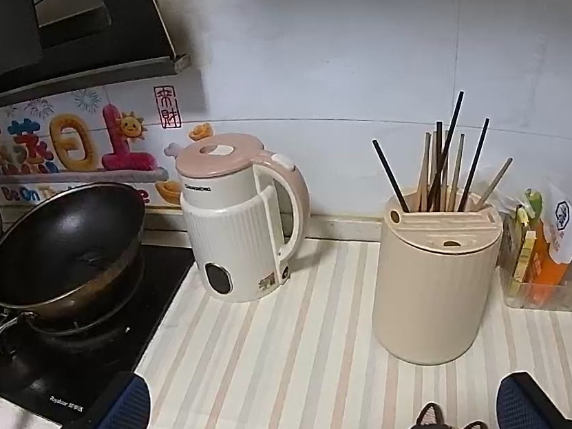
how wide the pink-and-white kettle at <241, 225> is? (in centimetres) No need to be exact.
About 18 centimetres
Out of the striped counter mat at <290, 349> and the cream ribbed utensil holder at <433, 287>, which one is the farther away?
The striped counter mat
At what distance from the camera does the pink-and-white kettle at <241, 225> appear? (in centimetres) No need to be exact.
About 59 centimetres
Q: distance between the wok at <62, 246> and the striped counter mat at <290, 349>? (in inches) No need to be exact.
About 19 inches
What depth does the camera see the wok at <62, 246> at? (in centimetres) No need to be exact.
About 69 centimetres
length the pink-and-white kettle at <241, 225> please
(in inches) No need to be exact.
About 10 inches
